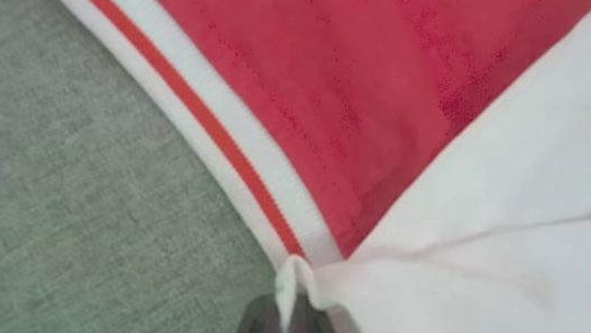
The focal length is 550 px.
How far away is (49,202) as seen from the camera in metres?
0.12

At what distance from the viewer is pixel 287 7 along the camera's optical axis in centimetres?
12.9

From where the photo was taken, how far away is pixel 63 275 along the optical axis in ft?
0.37

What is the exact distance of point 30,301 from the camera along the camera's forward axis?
11.0 cm

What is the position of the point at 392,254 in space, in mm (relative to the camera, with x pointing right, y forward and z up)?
(21, 116, -19)

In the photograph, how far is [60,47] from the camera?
0.12 m

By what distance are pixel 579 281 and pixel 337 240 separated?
0.180 feet

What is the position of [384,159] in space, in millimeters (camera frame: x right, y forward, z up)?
(20, 124, 1)

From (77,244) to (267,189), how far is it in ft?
0.14

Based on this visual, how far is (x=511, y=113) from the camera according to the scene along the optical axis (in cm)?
12.7

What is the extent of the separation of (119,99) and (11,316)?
0.05m

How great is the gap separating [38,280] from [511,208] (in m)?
0.10

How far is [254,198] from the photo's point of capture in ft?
0.39

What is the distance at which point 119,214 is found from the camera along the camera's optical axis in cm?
11.6

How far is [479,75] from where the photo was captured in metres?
0.13

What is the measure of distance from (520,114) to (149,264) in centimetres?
9.0

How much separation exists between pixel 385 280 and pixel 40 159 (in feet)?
0.25

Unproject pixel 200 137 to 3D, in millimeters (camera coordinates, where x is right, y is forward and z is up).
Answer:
(-21, 121, 6)
